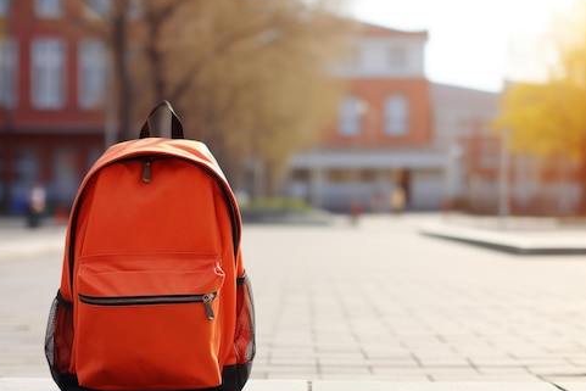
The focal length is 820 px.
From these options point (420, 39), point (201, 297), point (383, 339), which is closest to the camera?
point (201, 297)

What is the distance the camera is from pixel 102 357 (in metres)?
3.53

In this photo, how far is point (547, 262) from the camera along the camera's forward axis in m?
14.2

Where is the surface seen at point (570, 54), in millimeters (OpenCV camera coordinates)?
(12225, -6219, 35825)

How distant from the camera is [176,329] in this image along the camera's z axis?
3481 mm

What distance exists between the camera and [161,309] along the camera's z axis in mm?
3461

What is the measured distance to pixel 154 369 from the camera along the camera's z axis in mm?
3515

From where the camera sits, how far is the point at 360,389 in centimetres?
411

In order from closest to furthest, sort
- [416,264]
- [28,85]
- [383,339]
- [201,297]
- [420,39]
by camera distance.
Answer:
[201,297] < [383,339] < [416,264] < [28,85] < [420,39]

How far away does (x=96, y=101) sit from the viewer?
133 ft

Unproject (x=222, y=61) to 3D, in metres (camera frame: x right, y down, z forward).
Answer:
(-2.54, -4.81, 29.40)

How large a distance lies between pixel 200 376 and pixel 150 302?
397mm

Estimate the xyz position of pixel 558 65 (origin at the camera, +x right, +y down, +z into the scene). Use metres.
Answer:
(12.10, -5.94, 37.11)

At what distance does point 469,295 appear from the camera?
9.42 metres

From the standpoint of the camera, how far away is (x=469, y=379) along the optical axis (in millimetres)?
4903

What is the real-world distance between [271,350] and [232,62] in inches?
960

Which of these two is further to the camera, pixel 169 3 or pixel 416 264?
pixel 169 3

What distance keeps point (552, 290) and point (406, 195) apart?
56536mm

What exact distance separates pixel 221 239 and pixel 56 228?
26.6 metres

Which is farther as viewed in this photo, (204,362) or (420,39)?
(420,39)

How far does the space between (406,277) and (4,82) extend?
41.4 metres

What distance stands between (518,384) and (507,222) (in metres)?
32.8

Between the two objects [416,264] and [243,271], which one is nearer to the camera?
[243,271]
